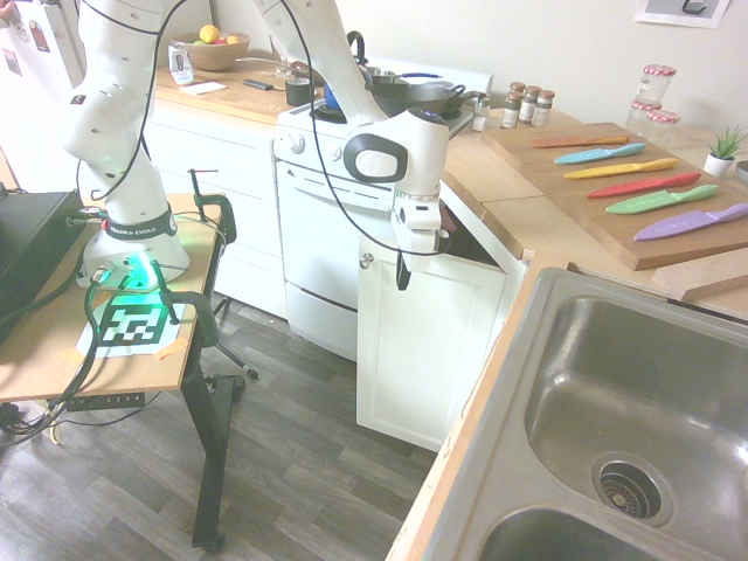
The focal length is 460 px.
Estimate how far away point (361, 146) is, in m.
0.744
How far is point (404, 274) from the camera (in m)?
0.917
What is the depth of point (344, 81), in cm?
79.9
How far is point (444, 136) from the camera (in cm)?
75.6
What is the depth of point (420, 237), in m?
0.786
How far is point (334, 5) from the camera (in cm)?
66.8
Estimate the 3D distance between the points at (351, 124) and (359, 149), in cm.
12.2
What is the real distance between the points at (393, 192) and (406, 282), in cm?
19.7
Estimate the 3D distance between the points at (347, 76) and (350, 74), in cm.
0.6
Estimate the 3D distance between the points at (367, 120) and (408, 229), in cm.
20.4
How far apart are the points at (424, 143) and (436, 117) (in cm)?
4.5
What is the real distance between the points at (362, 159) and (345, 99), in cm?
14.5
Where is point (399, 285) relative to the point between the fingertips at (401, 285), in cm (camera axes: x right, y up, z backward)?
-0.5, 0.0, 1.1
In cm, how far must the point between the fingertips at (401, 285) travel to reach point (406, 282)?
2.0
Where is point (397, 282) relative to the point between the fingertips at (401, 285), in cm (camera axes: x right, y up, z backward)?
-0.8, 0.7, 1.9
